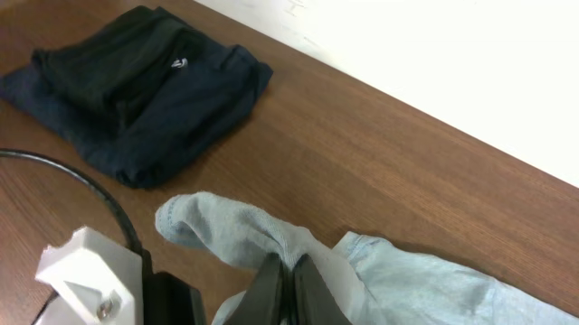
Prompt: What's the camera's distance to the surface at (394,169)? Answer in m.
Response: 0.357

Prompt: How far away does the surface at (465,41) sit from the point where this was shot? Answer in m.
Response: 0.318

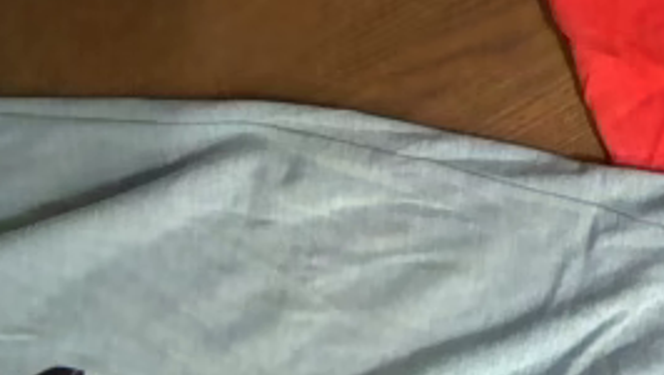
Prompt: What's the camera's distance to the surface at (43,208)? Answer in m.
Response: 0.349

Prompt: How far away does the surface at (473,21) sit from the point where this was shot? Answer in m.
Response: 0.301

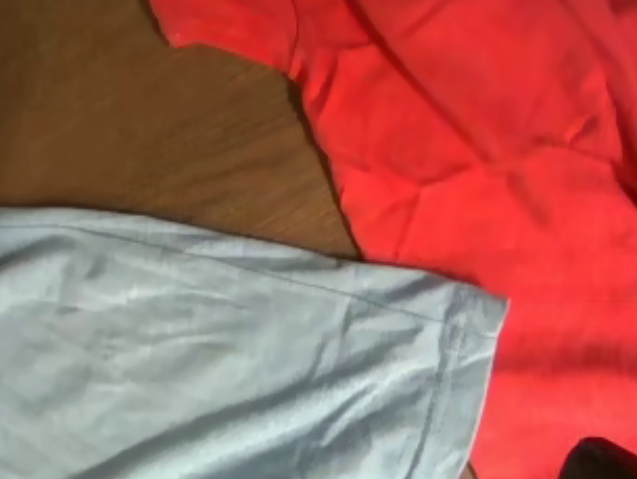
Prompt: What's the camera's distance to the surface at (370,107)? Answer in m.
Response: 0.305

Prompt: How far away does the surface at (266,224) sit from the point where this was shot? Answer in m.
Response: 0.309

